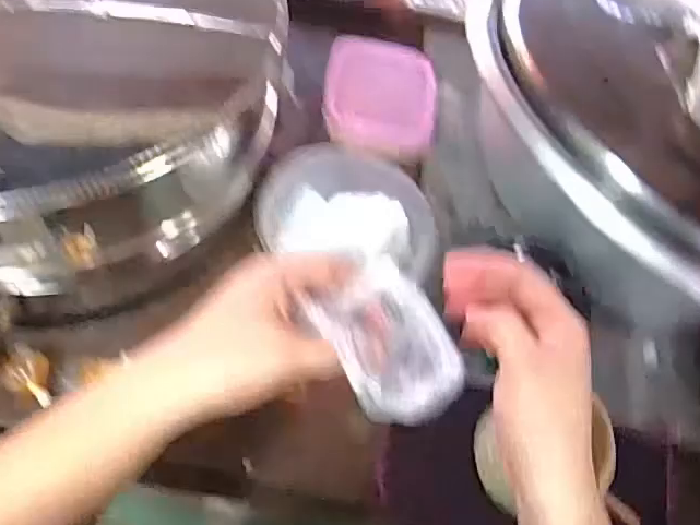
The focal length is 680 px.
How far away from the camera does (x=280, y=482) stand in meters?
0.52

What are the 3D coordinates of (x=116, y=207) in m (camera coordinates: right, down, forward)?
(-0.194, -0.051, 0.550)

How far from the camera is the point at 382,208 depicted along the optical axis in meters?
0.61

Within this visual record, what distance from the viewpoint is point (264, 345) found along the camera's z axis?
0.34 metres

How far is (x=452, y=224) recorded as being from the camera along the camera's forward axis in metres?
0.67

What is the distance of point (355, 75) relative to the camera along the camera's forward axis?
0.71m

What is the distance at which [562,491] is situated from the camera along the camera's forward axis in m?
0.31

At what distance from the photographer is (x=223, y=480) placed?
506 mm

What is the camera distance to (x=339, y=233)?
24.30 inches

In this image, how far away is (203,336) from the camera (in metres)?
0.34
